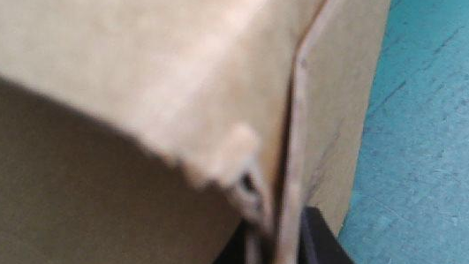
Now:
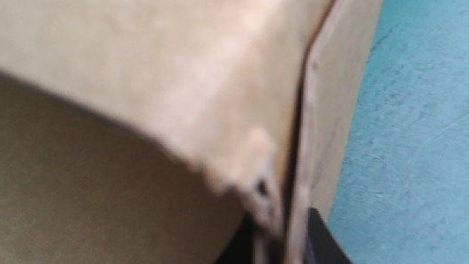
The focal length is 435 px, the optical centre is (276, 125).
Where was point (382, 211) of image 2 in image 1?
[459, 238]
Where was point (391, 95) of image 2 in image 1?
[461, 102]
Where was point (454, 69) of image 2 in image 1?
out of view
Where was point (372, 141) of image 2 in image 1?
[441, 155]
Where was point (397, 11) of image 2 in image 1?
[462, 11]
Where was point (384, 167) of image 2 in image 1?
[458, 185]
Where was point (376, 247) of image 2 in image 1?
out of view
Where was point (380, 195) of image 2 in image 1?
[454, 219]
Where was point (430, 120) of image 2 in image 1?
out of view
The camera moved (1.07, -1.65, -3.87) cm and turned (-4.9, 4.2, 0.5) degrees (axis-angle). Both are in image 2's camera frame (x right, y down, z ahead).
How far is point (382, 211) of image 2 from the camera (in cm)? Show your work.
Match in image 1: (459, 238)
Lens distortion: small
Without the rotation = (459, 238) rotated by (4.9, -4.2, -0.5) degrees = (420, 195)
Shift in x = 420 - 382 = 38 px
Pixels from centre = 420 - 276 = 144 px
Depth = (focal length * move right - pixels from centre * move ahead) / shift = (435 * 1.07 - 144 * (-3.87)) / 38 = (465.45 - (-557.28)) / 38 = 1022.73 / 38 = 26.9 cm
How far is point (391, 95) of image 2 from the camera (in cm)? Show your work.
Match in image 1: (461, 102)
Lens distortion: small
Without the rotation = (461, 102) rotated by (4.9, -4.2, -0.5) degrees = (425, 64)
Shift in x = 425 - 391 = 34 px
Pixels from centre = 425 - 276 = 149 px
Depth = (focal length * move right - pixels from centre * move ahead) / shift = (435 * 1.07 - 149 * (-3.87)) / 34 = (465.45 - (-576.63)) / 34 = 1042.08 / 34 = 30.6 cm
